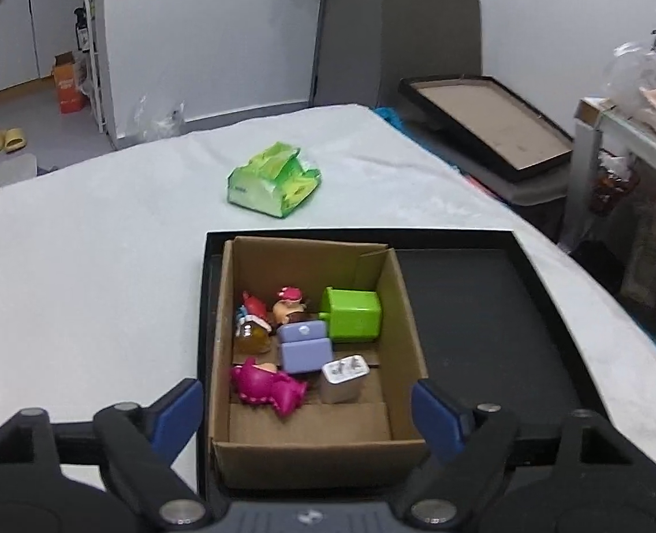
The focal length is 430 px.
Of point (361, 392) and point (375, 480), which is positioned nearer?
point (375, 480)

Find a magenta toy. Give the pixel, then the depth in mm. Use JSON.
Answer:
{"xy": [268, 384], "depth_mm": 347}

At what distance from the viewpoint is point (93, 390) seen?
35.0 cm

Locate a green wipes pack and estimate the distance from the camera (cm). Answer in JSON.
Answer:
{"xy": [274, 179], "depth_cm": 57.2}

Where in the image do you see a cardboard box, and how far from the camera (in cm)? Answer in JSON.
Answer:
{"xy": [406, 326], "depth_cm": 34.6}

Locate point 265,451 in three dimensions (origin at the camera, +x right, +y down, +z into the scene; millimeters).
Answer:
(-38, 115, 248)

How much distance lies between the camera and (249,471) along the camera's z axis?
0.269 meters

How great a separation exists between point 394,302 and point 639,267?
729 mm

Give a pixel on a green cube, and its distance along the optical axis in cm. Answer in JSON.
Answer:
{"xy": [352, 313], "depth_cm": 39.1}

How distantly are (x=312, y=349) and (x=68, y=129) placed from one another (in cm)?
189.3

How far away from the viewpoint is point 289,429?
341 millimetres

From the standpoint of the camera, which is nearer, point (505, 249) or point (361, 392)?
point (361, 392)

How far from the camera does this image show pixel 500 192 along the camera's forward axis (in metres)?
0.760

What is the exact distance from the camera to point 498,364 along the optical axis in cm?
43.8

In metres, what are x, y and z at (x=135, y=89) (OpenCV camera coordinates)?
(-0.719, -0.680, 1.407)

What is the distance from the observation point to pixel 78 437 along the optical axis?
0.080 meters

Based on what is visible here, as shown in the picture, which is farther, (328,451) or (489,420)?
(328,451)

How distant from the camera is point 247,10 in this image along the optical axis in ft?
4.786

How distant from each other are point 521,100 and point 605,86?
2.055 ft

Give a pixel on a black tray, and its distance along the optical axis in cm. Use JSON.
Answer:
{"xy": [487, 315], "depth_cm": 48.9}

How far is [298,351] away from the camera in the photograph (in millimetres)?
360

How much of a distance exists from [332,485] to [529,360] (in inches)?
10.97

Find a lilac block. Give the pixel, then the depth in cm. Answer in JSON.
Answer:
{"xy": [306, 347], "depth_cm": 36.2}
